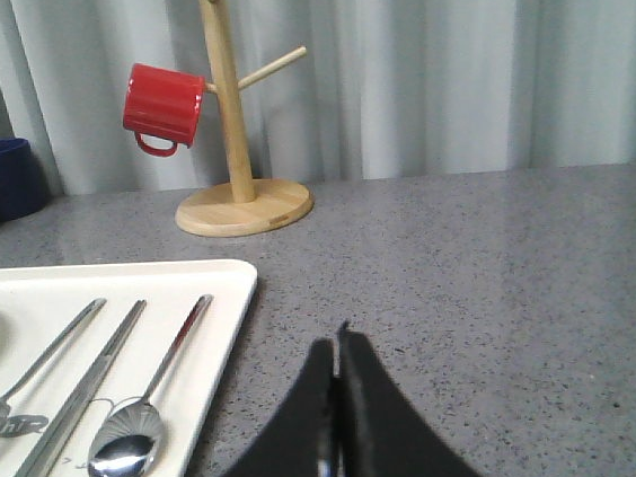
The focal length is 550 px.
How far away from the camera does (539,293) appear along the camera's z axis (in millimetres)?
412

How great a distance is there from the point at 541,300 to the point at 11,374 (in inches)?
14.61

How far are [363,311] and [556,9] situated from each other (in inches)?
16.68

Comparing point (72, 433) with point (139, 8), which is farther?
point (139, 8)

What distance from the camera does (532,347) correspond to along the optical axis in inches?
14.02

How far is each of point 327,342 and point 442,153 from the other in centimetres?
60.0

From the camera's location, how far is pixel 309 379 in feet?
0.311

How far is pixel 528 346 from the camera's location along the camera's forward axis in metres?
0.357

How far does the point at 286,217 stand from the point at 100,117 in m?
0.295

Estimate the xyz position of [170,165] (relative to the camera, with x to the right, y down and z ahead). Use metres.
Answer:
(-0.186, -0.093, 0.705)

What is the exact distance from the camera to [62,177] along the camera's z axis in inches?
28.34

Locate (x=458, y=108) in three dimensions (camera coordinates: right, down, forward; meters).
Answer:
(0.165, -0.153, 0.649)

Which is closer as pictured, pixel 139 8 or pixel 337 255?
pixel 337 255

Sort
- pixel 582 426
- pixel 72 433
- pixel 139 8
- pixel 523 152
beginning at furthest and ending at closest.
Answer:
pixel 523 152 → pixel 139 8 → pixel 72 433 → pixel 582 426

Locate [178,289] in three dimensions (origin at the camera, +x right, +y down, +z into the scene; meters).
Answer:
(-0.115, 0.042, 0.466)

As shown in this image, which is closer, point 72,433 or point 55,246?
point 72,433

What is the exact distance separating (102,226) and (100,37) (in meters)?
0.228

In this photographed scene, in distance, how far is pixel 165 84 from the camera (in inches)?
20.65

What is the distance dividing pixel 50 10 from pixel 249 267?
0.414 meters

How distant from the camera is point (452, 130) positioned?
66.1cm

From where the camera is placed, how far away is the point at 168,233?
578 millimetres

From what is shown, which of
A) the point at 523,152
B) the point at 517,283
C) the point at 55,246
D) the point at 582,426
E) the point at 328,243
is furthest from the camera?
the point at 523,152

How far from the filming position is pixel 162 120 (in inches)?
20.90
